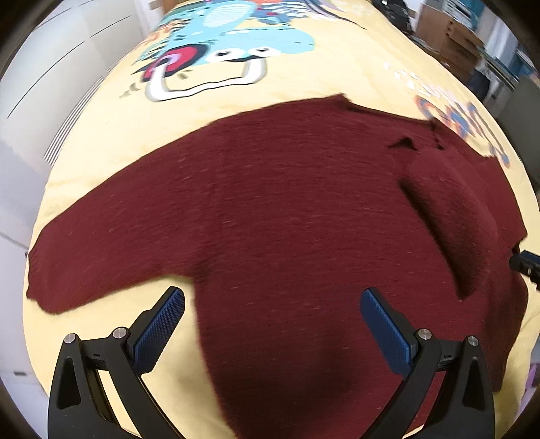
Between the surface at 241,231 and the yellow printed bedspread located at 321,78, how much farther out is the latter?
Answer: 143 mm
Find the distance between the surface at 340,126 and the camera.
Answer: 235 mm
What distance is the surface at 282,186 from the camera at?
Answer: 201 mm
